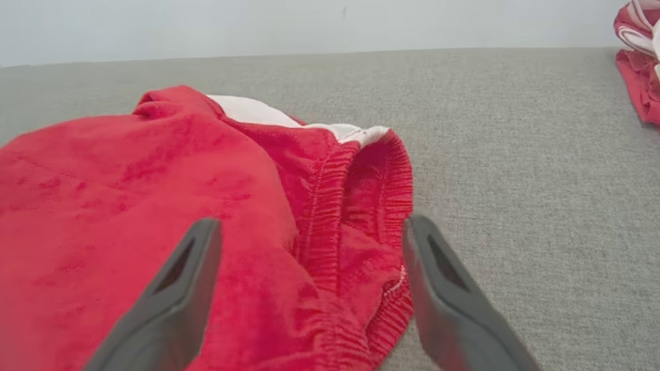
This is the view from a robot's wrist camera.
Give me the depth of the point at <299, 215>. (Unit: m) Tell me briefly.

The camera is 0.203 metres from the point at <299, 215>.

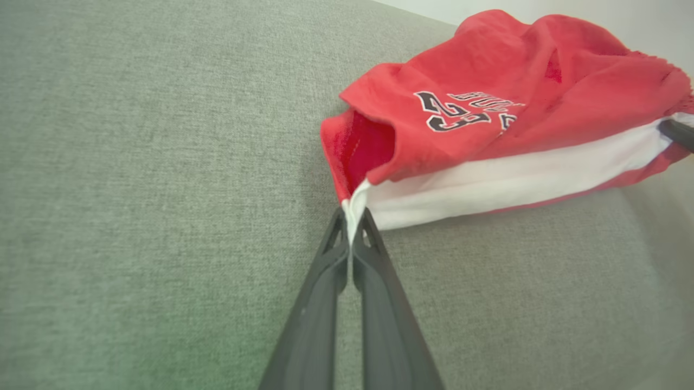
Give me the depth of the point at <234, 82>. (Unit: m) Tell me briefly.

The camera is 0.148 metres from the point at <234, 82>.

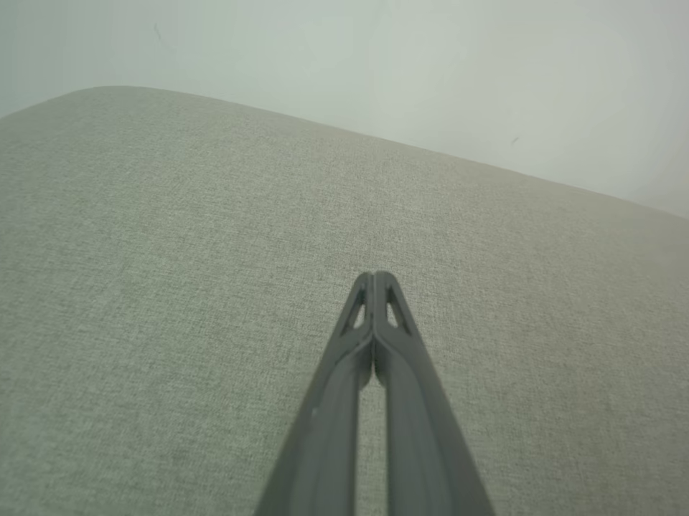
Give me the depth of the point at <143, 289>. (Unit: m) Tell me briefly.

The camera is 0.186 metres from the point at <143, 289>.

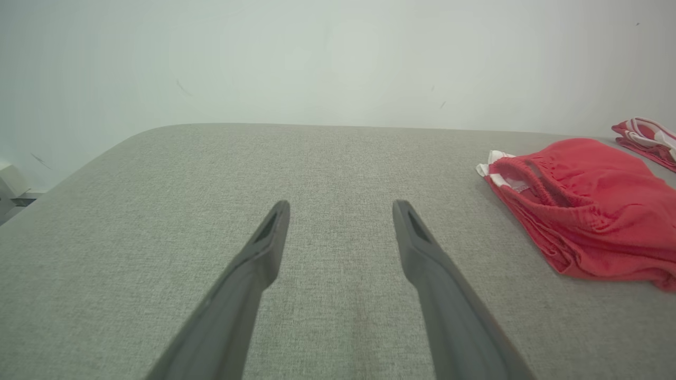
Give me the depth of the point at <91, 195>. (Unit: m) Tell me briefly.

The camera is 0.260 metres from the point at <91, 195>.

